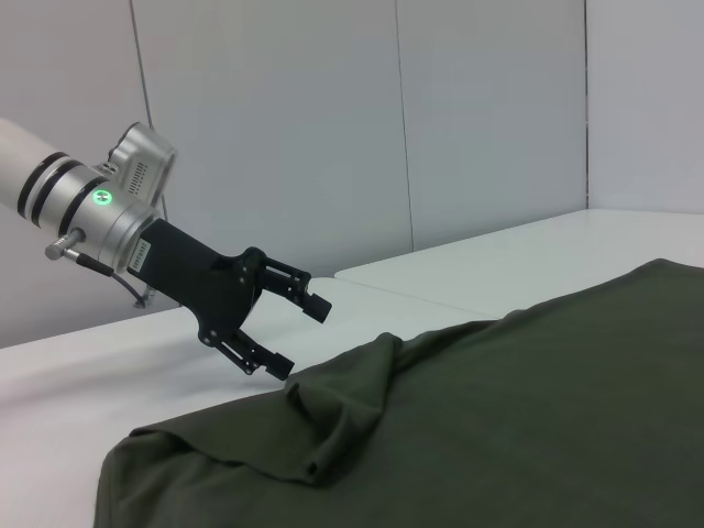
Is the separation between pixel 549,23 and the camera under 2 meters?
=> yes
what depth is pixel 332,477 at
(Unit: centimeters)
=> 38.9 centimeters
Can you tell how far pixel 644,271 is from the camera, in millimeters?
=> 756 millimeters
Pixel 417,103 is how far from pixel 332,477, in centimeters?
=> 76.8 centimeters
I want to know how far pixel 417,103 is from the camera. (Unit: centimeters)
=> 104.8 centimeters
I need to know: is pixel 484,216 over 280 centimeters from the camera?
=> no
